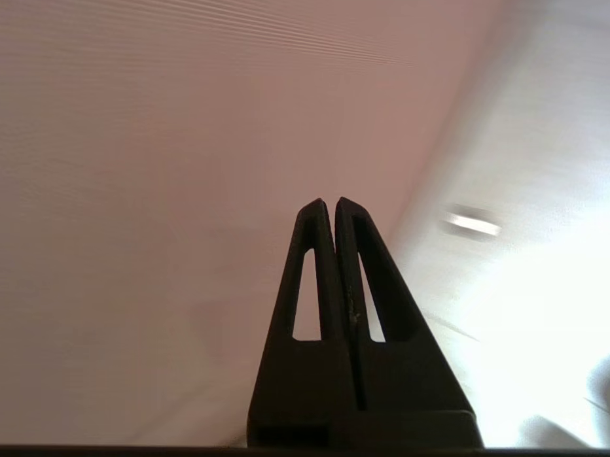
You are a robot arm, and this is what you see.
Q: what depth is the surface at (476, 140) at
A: 32.6 in
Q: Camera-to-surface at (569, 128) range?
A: 31.4 in
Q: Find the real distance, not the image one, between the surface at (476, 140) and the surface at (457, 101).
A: 3.3 in
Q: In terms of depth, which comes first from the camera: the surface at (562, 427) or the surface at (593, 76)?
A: the surface at (562, 427)
